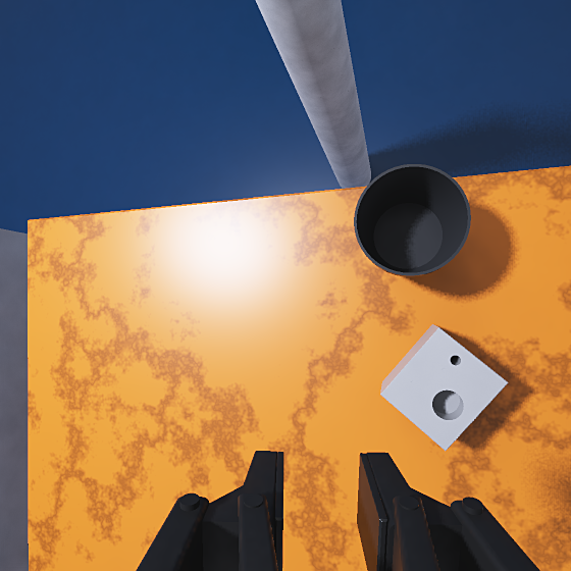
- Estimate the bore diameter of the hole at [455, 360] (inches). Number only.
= 0.3
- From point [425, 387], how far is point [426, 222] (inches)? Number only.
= 5.4
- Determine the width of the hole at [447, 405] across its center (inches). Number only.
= 0.8
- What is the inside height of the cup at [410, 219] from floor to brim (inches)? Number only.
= 2.8
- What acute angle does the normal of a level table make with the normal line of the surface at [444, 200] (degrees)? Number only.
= 82
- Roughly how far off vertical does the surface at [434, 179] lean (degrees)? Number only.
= 3
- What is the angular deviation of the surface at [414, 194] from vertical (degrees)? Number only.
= 11
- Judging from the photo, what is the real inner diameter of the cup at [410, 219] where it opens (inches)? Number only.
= 2.9
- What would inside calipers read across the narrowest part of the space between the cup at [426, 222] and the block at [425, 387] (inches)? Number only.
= 1.5
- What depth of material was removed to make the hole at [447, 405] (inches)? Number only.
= 0.7
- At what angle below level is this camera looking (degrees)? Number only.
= 76
